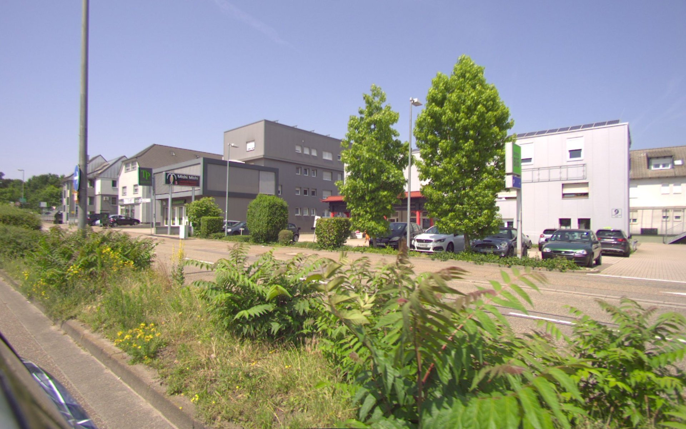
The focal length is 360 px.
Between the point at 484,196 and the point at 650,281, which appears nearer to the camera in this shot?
the point at 650,281

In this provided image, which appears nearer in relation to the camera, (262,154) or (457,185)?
(457,185)

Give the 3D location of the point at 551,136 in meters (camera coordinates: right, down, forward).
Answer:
(17.49, -6.06, 29.09)

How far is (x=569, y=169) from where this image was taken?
2821 cm

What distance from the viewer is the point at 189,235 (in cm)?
2908

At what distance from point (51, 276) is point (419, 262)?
38.0 feet

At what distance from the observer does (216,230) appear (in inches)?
1044

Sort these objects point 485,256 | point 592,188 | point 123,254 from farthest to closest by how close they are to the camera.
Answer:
point 592,188
point 485,256
point 123,254

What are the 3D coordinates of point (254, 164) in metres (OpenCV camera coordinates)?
(-10.66, -6.15, 45.93)

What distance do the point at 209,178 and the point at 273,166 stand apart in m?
10.6

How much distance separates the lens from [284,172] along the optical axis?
47272 mm

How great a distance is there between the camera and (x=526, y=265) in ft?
39.6

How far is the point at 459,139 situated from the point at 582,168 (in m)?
19.7

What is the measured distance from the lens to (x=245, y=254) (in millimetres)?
17781

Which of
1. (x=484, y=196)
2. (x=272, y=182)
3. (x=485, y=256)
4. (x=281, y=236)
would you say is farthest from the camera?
(x=272, y=182)

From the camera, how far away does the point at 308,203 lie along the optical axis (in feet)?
166

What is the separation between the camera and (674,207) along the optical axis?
131 ft

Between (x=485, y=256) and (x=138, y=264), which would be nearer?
(x=138, y=264)

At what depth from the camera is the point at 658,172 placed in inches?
1628

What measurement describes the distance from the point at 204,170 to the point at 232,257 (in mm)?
22939

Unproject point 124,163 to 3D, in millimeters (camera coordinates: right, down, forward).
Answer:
(-33076, -7532, 55368)

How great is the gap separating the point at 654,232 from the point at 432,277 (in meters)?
44.8

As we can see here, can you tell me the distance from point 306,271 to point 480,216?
6790mm
